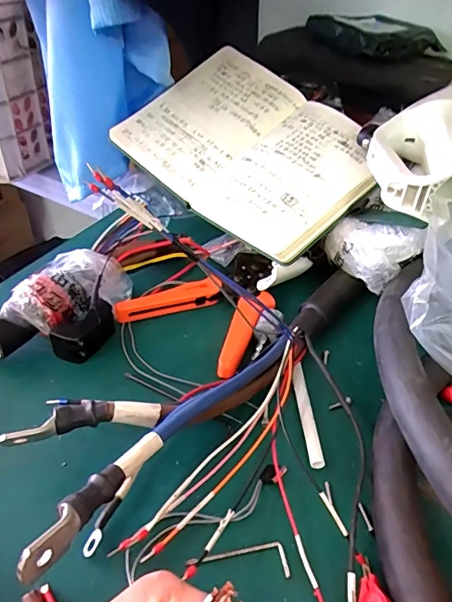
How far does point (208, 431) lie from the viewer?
1.149ft

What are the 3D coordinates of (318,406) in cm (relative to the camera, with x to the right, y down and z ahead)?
(7.7, 8.9, 37.2)

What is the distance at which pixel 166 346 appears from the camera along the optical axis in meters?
0.412

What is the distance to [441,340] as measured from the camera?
14.60 inches

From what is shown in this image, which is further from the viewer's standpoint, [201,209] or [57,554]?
[201,209]

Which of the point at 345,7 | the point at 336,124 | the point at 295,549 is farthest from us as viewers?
the point at 345,7

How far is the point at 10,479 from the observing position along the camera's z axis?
1.026 ft

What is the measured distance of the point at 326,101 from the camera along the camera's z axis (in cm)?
57.6

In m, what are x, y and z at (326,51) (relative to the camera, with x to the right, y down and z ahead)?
(0.151, -0.374, 0.674)

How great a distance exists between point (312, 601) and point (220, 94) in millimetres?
538

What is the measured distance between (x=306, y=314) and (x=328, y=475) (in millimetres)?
149

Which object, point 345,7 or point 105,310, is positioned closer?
point 105,310

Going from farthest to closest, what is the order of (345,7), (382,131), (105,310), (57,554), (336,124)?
(345,7), (336,124), (382,131), (105,310), (57,554)

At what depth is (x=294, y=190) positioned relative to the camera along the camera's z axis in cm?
47.4

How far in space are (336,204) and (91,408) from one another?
1.042 ft

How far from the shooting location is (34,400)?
14.09 inches

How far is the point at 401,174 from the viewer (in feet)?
1.341

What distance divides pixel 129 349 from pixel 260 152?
27.0 centimetres

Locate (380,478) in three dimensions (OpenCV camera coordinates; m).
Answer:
(0.106, 0.121, 0.301)

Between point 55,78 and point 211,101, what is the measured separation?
184 mm

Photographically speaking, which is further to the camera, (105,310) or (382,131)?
(382,131)

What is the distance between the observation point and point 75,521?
9.07 inches

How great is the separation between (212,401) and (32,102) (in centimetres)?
69.2
